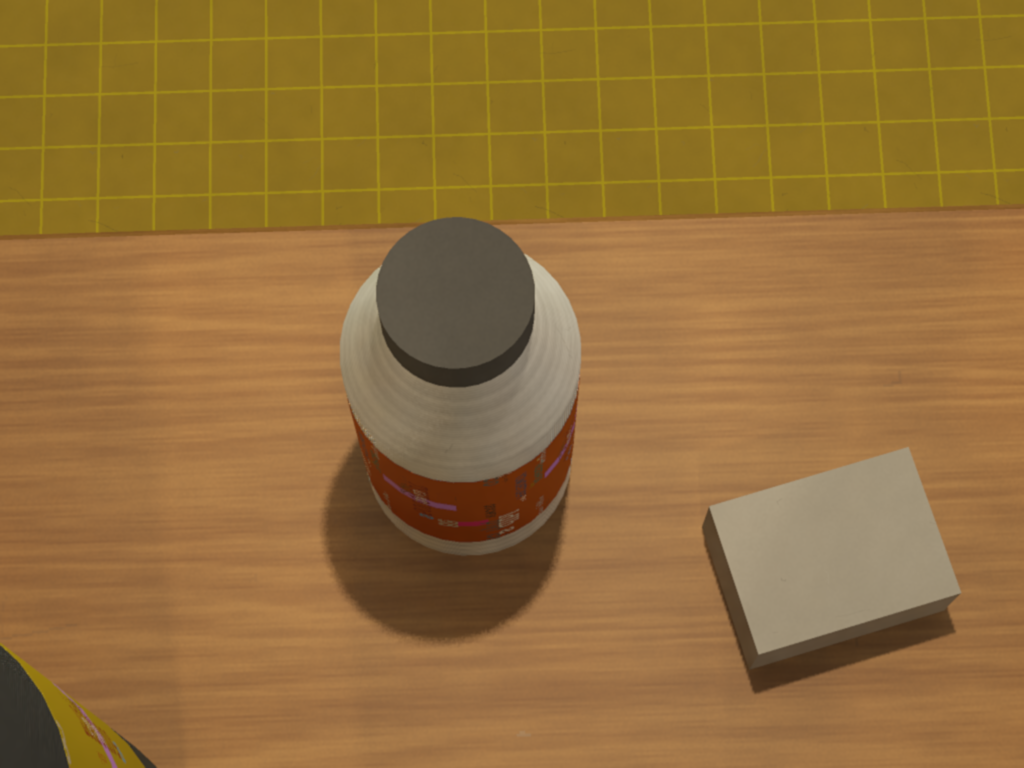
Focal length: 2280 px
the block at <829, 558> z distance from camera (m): 0.518
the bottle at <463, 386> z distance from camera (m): 0.436
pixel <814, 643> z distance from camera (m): 0.523
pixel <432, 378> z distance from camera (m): 0.433
